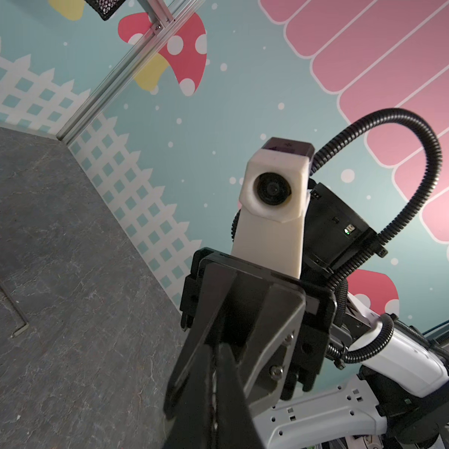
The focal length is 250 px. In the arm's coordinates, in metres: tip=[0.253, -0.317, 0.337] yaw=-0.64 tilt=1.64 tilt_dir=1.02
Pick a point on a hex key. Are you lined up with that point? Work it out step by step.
Hex key: pixel (8, 296)
Where the gripper would land, going straight down: (169, 390)
Error right in the picture ≈ -0.080 m
Error up in the picture ≈ 0.237 m
Picture right, in the arm's axes = (cos(yaw), sin(yaw)) = (cos(-0.64), sin(-0.64)) = (0.802, -0.597)
Picture up, in the arm's axes = (-sin(yaw), cos(yaw)) = (0.597, 0.802)
Move = error right * picture right + error up * picture up = -0.080 * (0.802, -0.597) + 0.237 * (0.597, 0.802) = (0.077, 0.238) m
New position = tip + move = (0.253, -0.317) + (0.077, 0.238) = (0.330, -0.079) m
Length of the move = sqrt(0.077^2 + 0.238^2) = 0.250 m
Lined up (within 0.02 m)? 0.250 >= 0.02, so no
